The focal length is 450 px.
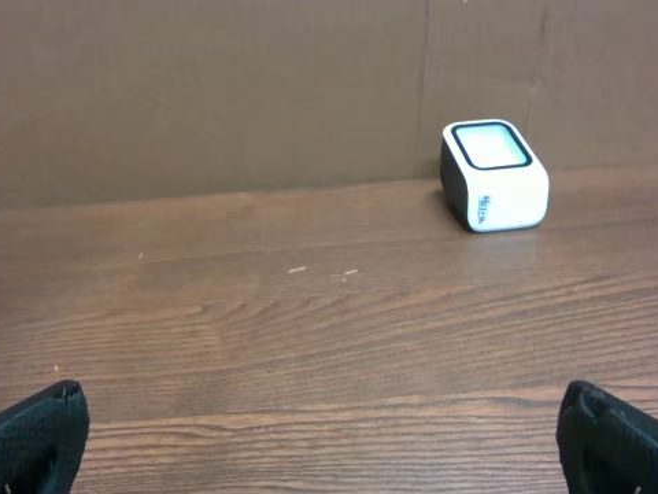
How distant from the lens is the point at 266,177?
2.073 ft

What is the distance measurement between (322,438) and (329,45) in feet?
1.49

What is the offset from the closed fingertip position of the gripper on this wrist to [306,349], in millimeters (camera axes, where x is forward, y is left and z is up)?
(250, 14, -45)

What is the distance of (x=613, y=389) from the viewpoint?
301 millimetres

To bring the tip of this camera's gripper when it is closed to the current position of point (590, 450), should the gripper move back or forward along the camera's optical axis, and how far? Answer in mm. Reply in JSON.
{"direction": "back", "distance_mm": 18}

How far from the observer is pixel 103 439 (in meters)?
0.28

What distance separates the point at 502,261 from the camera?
441 millimetres

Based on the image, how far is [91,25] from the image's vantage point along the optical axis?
1.727ft

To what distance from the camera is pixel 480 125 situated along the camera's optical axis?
20.69 inches

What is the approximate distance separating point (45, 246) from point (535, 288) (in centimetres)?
52.5

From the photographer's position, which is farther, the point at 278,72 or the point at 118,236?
the point at 278,72

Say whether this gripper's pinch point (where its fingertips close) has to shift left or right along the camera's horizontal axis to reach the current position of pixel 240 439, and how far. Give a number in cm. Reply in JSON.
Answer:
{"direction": "left", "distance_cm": 5.2}

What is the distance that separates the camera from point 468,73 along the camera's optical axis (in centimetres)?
56.9

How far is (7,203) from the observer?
0.64 m

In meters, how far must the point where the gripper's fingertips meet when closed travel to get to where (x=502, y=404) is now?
0.24

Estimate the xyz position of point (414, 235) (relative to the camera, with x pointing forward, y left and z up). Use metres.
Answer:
(0.492, -0.094, 0.013)

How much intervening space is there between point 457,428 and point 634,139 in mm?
549

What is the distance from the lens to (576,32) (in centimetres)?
54.9

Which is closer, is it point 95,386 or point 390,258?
point 95,386

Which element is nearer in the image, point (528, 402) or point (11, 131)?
point (528, 402)

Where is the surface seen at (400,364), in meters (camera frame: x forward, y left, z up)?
(0.329, -0.053, -0.086)

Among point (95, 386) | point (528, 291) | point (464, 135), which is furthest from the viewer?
point (464, 135)

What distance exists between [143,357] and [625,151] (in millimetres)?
667

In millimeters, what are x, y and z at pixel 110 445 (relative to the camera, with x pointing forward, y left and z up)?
(277, 139, -126)

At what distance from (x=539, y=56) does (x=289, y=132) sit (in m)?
0.33

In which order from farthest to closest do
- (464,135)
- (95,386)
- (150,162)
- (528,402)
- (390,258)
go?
(150,162)
(464,135)
(390,258)
(95,386)
(528,402)

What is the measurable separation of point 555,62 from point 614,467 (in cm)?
61.0
